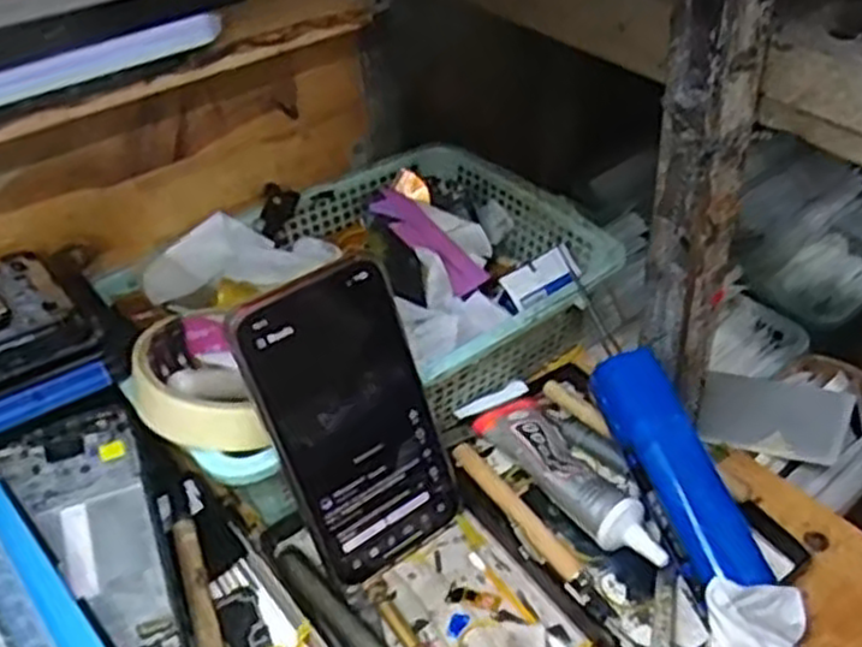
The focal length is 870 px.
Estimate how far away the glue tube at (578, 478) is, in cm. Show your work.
Endpoints: (497, 408), (667, 565)
True span ≈ 12.3 cm
Apparent span = sqrt((667 - 497)^2 + (565 - 408)^2) = 231 px
Depth = focal length * true span / apparent span = 870 * 12.3 / 231 = 46.3 cm
